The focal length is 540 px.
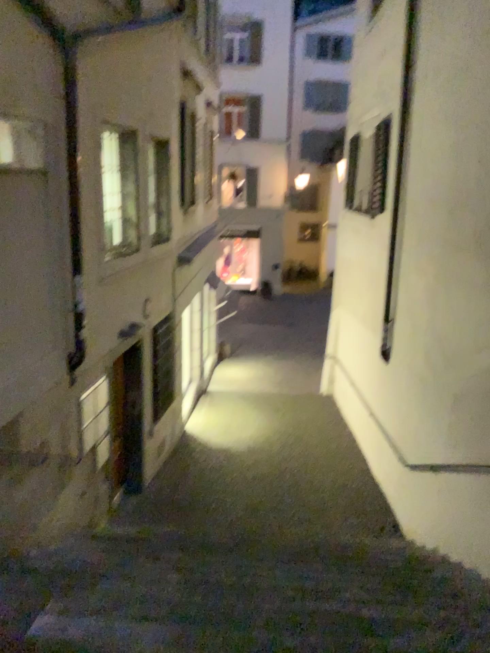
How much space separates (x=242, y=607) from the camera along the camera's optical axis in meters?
2.60

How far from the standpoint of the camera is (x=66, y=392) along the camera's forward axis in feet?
15.2

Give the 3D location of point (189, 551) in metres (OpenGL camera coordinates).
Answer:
(-0.41, -1.74, -4.09)

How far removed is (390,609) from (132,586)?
1347mm

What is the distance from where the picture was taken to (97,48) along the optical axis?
447cm

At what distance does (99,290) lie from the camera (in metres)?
4.95

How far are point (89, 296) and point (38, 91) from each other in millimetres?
1678

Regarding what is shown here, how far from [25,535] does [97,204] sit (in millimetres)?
2707

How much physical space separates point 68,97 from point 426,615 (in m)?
4.24

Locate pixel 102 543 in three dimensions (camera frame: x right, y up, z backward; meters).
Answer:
(-1.12, -1.77, -4.28)

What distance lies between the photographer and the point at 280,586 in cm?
306

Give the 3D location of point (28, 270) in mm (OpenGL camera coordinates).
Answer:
(-1562, 354, -3932)

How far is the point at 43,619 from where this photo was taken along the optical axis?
7.34 ft

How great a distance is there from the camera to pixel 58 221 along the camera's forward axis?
4391 mm

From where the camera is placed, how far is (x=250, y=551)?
4211 mm

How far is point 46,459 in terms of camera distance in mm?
4375
